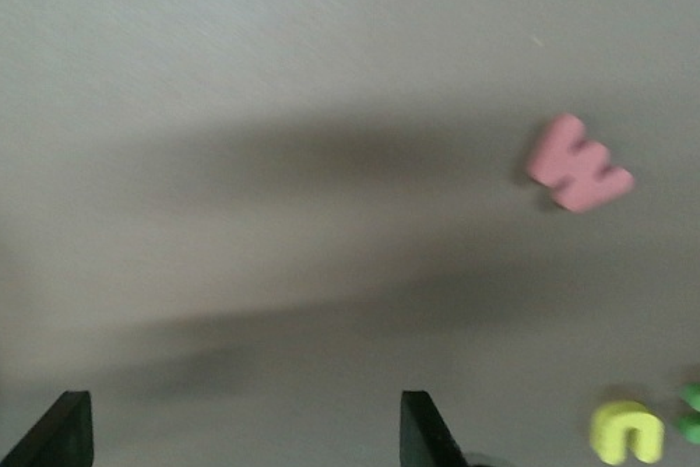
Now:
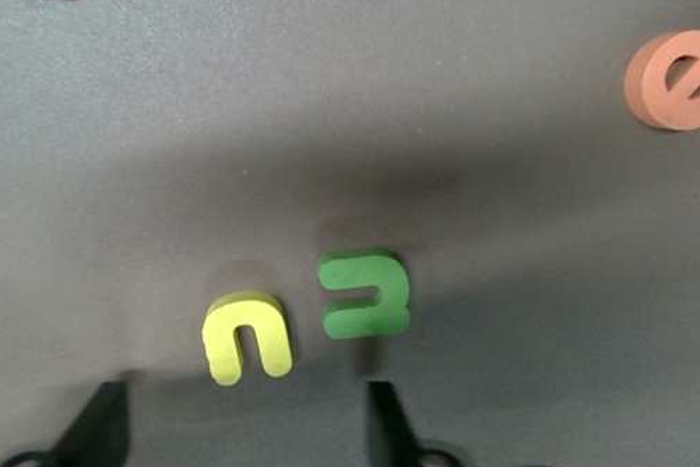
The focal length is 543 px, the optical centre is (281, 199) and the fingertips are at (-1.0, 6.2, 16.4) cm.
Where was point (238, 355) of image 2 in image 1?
[624, 446]
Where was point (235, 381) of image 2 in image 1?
[619, 463]
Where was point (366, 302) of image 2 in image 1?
out of view
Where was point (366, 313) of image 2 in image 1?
out of view
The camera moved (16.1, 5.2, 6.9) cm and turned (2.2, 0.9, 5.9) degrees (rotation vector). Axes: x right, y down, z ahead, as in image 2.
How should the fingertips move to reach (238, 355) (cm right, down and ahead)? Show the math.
Match in image 1: (624, 446)
Lens distortion: small
Corrected for the turn = (624, 446) rotated by (-2.2, -0.9, -5.9) degrees = (643, 432)
Shift in x = 643 − 238 = 405 px
Pixels from centre = 643 − 281 = 362 px
Depth = (focal length × move right − pixels from centre × move ahead) ÷ shift = (543 × 16.1 − 362 × 6.9) ÷ 405 = (8742.3 − 2497.8) ÷ 405 = 6244.5 ÷ 405 = 15.4 cm
Right of the camera = (x − centre x) × depth ÷ focal length = (238 − 281) × 15.4 ÷ 543 = -1.2 cm
Down from the camera = (y − centre y) × depth ÷ focal length = (355 − 199) × 15.4 ÷ 543 = 4.4 cm
Offset = (right, down, depth) − fingertips = (-1.2, 4.4, 15.4) − (-1.0, 6.2, 16.4) = (-0.2, -1.8, -1.0) cm
If I closed now, would that point be between the fingertips? no
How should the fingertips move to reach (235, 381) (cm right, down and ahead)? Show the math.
Match in image 1: (619, 463)
Lens distortion: small
Corrected for the turn = (619, 463) rotated by (-2.2, -0.9, -5.9) degrees = (640, 450)
Shift in x = 640 − 235 = 405 px
Pixels from centre = 640 − 281 = 359 px
Depth = (focal length × move right − pixels from centre × move ahead) ÷ shift = (543 × 16.1 − 359 × 6.9) ÷ 405 = (8742.3 − 2477.1) ÷ 405 = 6265.2 ÷ 405 = 15.5 cm
Right of the camera = (x − centre x) × depth ÷ focal length = (235 − 281) × 15.5 ÷ 543 = -1.3 cm
Down from the camera = (y − centre y) × depth ÷ focal length = (381 − 199) × 15.5 ÷ 543 = 5.2 cm
Offset = (right, down, depth) − fingertips = (-1.3, 5.2, 15.5) − (-1.0, 6.2, 16.4) = (-0.3, -1.0, -0.9) cm
If I closed now, would that point be between the fingertips? maybe
